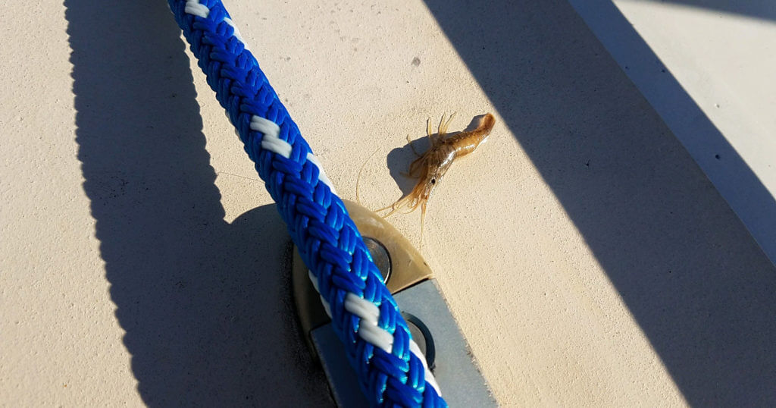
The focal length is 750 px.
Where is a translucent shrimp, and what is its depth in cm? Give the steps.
Location: (439, 161)
Edge pixels: (387, 216), (486, 114)
Span in the image = sqrt((486 - 387)^2 + (216 - 114)^2) = 142 px
Physical span ≈ 3.1 cm
Distance from the camera = focal length * physical span / span in the image = 750 * 3.1 / 142 = 16.4 cm
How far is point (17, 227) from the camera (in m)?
0.15
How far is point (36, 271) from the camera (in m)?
0.15
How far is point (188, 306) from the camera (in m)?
0.15
